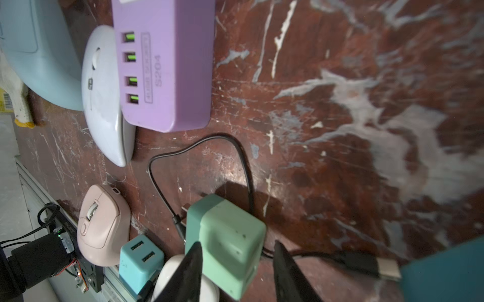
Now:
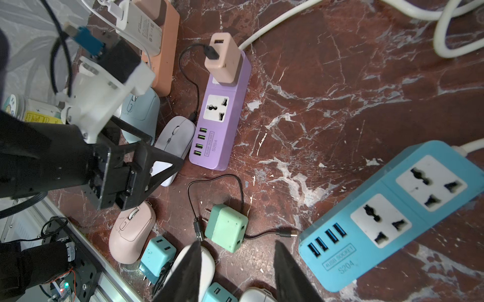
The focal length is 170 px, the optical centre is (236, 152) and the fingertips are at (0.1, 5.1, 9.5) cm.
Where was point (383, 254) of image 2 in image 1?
out of view
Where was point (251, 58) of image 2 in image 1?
out of view
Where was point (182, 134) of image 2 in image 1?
[108, 63]
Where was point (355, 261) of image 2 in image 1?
out of view
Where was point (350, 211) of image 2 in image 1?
out of view
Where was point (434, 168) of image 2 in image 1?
out of view
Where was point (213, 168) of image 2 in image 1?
[170, 129]
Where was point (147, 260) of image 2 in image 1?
[124, 274]
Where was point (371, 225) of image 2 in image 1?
out of view
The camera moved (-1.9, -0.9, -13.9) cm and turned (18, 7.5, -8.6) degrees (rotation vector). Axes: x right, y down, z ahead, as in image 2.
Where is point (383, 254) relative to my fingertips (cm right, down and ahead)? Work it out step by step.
In image 1: out of view, so can't triangulate
Depth by eye ≈ 15.2 cm
Right of the camera ≈ 13.2 cm
Down from the camera ≈ 8.6 cm
From the fingertips = (right, down, depth) - fingertips = (13.2, 8.6, 15.2) - (0.1, 5.1, 9.5) = (13.1, 3.5, 5.7) cm
Would the fingertips close on that exact spot? no
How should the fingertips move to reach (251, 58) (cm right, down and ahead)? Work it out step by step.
In image 1: out of view, so can't triangulate
Depth by eye ≈ 26.1 cm
Right of the camera ≈ 2.4 cm
Down from the camera ≈ -13.4 cm
From the fingertips = (right, down, depth) - fingertips = (2.4, -13.4, 26.1) - (0.1, 5.1, 9.5) = (2.3, -18.5, 16.6) cm
Would the fingertips close on that exact spot? no
